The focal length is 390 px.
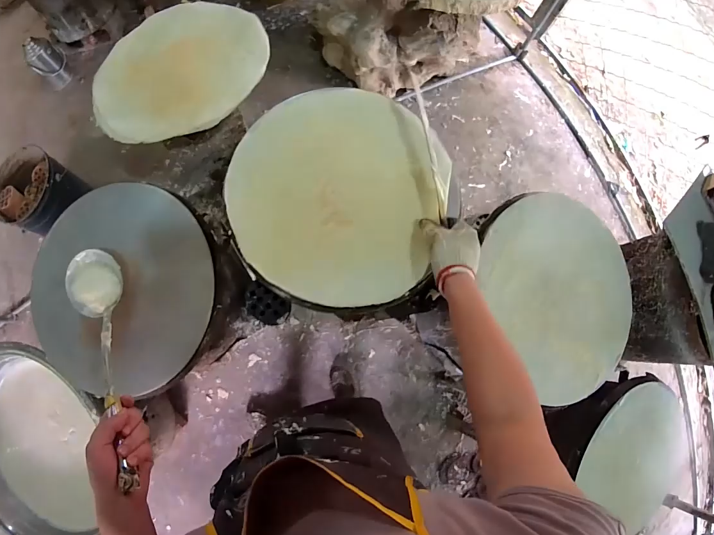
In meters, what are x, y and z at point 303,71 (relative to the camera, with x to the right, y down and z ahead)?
(-0.216, -0.901, 1.630)

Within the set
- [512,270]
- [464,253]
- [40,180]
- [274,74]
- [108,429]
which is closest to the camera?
[108,429]

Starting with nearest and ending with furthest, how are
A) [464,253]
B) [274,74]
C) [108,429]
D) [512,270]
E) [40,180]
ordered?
[108,429]
[464,253]
[512,270]
[40,180]
[274,74]

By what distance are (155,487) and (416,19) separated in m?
2.08

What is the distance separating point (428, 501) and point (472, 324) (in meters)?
0.24

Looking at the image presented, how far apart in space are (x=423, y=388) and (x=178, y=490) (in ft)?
3.51

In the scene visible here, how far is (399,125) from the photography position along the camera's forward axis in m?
0.67

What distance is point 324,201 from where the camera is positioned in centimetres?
62.8

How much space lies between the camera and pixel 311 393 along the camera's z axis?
1384mm

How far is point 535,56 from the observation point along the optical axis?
186.1 cm

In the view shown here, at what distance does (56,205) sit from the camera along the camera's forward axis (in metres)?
1.03

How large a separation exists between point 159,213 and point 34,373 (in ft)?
1.77

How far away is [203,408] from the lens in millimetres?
1326

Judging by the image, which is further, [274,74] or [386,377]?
[274,74]

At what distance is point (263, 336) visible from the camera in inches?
55.09

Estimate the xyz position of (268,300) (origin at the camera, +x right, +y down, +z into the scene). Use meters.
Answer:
(-0.198, 0.074, 0.865)

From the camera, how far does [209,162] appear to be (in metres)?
0.96

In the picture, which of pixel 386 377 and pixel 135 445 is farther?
pixel 386 377

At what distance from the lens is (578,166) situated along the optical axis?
1.74 meters

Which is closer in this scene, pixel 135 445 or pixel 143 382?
pixel 135 445

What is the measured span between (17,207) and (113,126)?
76.1 cm

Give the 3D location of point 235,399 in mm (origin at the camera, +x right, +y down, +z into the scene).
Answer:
(-442, 492, 1356)

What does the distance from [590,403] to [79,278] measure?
986 mm
